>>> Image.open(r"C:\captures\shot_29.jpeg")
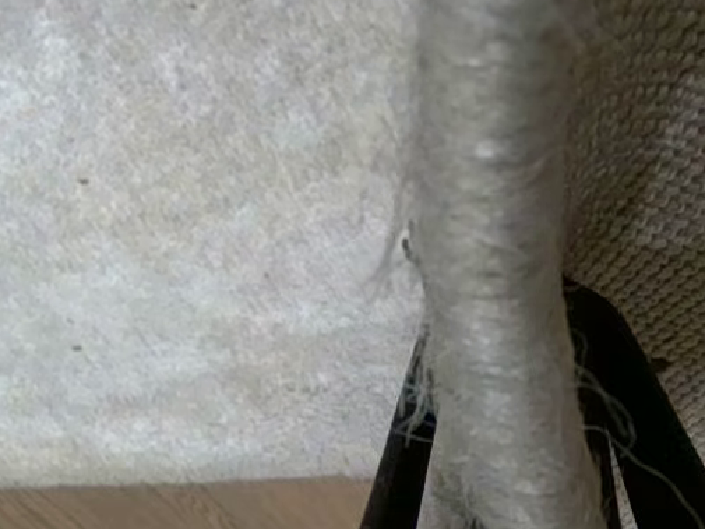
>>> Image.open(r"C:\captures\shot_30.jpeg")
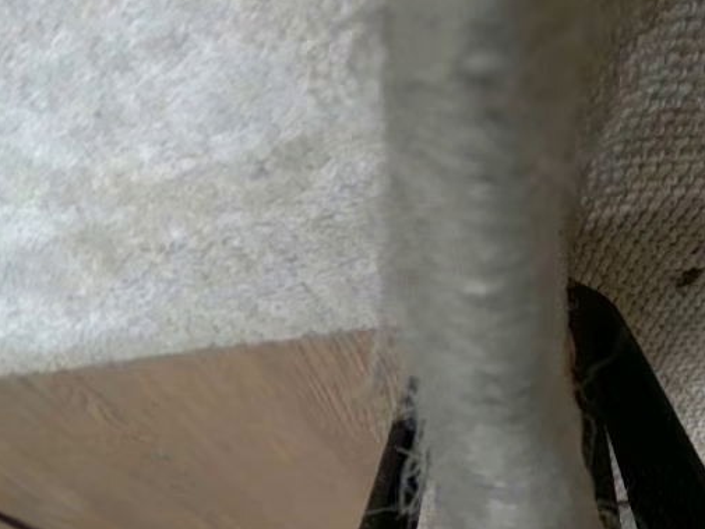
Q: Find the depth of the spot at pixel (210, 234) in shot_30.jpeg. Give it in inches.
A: ~17.9 inches
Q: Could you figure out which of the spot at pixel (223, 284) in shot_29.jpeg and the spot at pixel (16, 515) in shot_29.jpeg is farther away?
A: The spot at pixel (16, 515) in shot_29.jpeg
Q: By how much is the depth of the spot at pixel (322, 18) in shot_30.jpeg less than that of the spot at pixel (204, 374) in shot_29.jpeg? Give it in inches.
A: 6.3 inches
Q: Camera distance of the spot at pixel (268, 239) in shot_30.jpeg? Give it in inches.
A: ~17.5 inches
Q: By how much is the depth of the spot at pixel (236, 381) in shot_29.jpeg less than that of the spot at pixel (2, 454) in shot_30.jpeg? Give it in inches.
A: 9.0 inches
